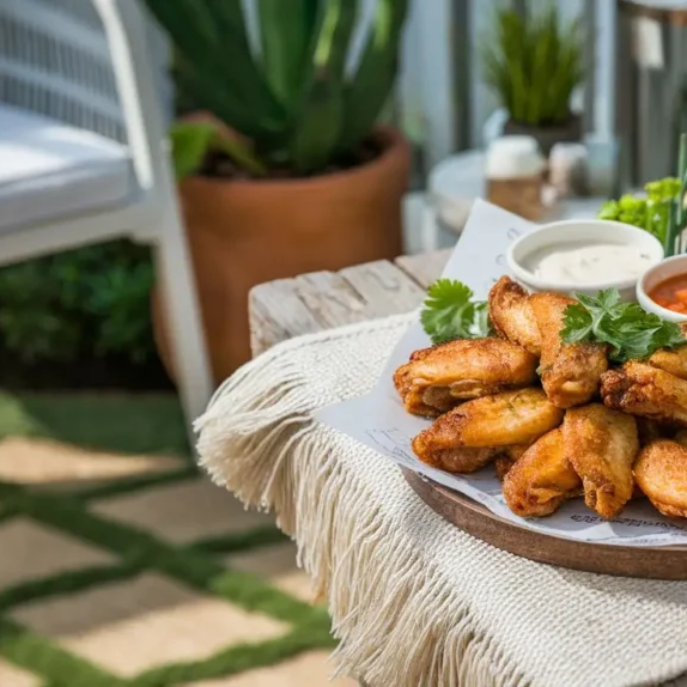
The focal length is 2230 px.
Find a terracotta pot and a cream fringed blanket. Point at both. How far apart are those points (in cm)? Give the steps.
Terracotta pot: at (284, 239), depth ≈ 230.4 cm
Cream fringed blanket: at (578, 615), depth ≈ 114.7 cm
Difference across the image ≈ 39.7 cm
Depth difference = 230.4 - 114.7 = 115.7 cm
Distance = sqrt(difference across the image^2 + depth difference^2) = sqrt(39.7^2 + 115.7^2) = 122.3 cm
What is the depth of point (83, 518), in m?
2.103
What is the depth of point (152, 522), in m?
2.104
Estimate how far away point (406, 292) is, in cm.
154.9
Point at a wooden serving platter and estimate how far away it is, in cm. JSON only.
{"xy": [607, 553], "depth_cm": 116.7}
